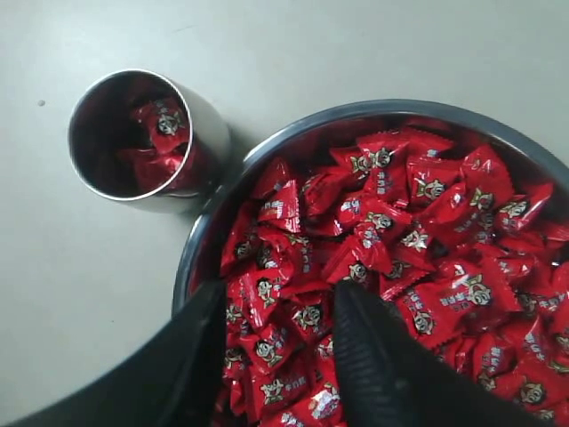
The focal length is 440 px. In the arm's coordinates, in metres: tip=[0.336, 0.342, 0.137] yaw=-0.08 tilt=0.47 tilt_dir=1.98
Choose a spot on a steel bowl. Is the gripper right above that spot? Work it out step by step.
Steel bowl: pixel (299, 142)
Spot straight below the gripper: (330, 266)
Error right in the picture ≈ -0.017 m
Error up in the picture ≈ 0.068 m
Picture right, in the arm's axes = (cos(yaw), sin(yaw)) = (cos(-0.08), sin(-0.08)) = (0.997, -0.080)
Picture up, in the arm's axes = (-sin(yaw), cos(yaw)) = (0.080, 0.997)
Move = error right × picture right + error up × picture up = -0.017 × (0.997, -0.080) + 0.068 × (0.080, 0.997) = (-0.012, 0.069) m
New position = tip + move = (0.336, 0.342) + (-0.012, 0.069) = (0.324, 0.411) m
Distance to move = √((-0.012)² + 0.069²) = 0.070 m
Lined up (within 0.02 m)? 0.070 ≥ 0.02, so no
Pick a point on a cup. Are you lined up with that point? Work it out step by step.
Cup: pixel (103, 129)
Spot straight below the gripper: (330, 266)
Error right in the picture ≈ -0.121 m
Error up in the picture ≈ 0.073 m
Picture right, in the arm's axes = (cos(yaw), sin(yaw)) = (cos(-0.08), sin(-0.08)) = (0.997, -0.080)
Picture up, in the arm's axes = (-sin(yaw), cos(yaw)) = (0.080, 0.997)
Move = error right × picture right + error up × picture up = -0.121 × (0.997, -0.080) + 0.073 × (0.080, 0.997) = (-0.115, 0.082) m
New position = tip + move = (0.336, 0.342) + (-0.115, 0.082) = (0.221, 0.424) m
Distance to move = √((-0.115)² + 0.082²) = 0.141 m
Lined up (within 0.02 m)? 0.141 ≥ 0.02, so no
